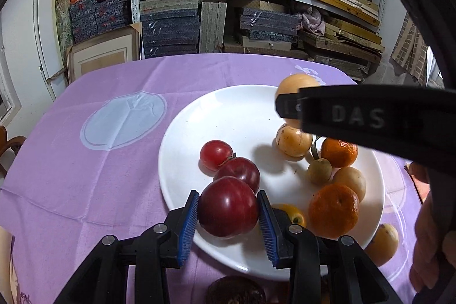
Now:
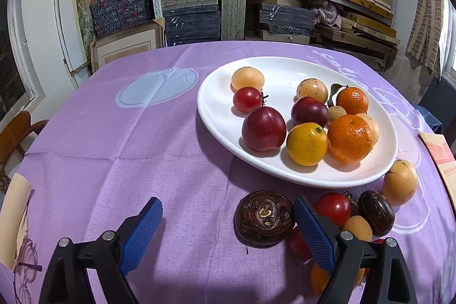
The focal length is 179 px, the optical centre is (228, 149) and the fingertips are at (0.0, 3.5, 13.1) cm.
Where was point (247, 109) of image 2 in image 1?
[215, 167]
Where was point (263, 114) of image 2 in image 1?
[229, 191]
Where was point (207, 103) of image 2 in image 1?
[168, 160]
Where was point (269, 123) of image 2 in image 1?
[237, 204]
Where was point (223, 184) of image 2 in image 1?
[192, 261]
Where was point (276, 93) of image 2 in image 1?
[253, 130]
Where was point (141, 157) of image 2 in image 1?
[108, 224]
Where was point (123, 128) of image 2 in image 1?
[88, 180]
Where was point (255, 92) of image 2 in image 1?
[225, 147]
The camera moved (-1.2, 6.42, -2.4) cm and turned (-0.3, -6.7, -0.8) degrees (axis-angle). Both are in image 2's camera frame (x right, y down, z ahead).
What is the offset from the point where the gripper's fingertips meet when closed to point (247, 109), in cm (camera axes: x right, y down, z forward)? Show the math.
In image 1: (215, 167)
Lens distortion: small
Corrected for the turn = (215, 167) rotated by (0.3, 6.7, 0.8) degrees = (236, 166)
Parallax in y = 166 - 109 = 57 px
Pixels from centre = 166 - 149 = 17 px
Depth = (focal length * move down - pixels from centre * move ahead) / parallax = (179 * 6.42 - 17 * (-2.4)) / 57 = (1149.18 - (-40.8)) / 57 = 1189.98 / 57 = 20.9 cm
Right of the camera = (x - centre x) * depth / focal length = (247 - 228) * 20.9 / 179 = 2.2 cm
Down from the camera = (y - centre y) * depth / focal length = (109 - 149) * 20.9 / 179 = -4.7 cm
Offset = (right, down, depth) - fingertips = (2.2, -4.7, 20.9) - (0.0, 3.5, 13.1) = (2.2, -8.2, 7.8) cm
Between the fingers? no
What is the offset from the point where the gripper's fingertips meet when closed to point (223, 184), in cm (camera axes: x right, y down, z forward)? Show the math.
In image 1: (192, 261)
Lens distortion: too large to triangulate
Estimated depth ≈ 15.5 cm
Right of the camera = (x - centre x) * depth / focal length = (223 - 228) * 15.5 / 179 = -0.4 cm
Down from the camera = (y - centre y) * depth / focal length = (184 - 149) * 15.5 / 179 = 3.0 cm
Offset = (right, down, depth) - fingertips = (-0.4, 3.0, 15.5) - (0.0, 3.5, 13.1) = (-0.4, -0.5, 2.4) cm
Between the fingers? no
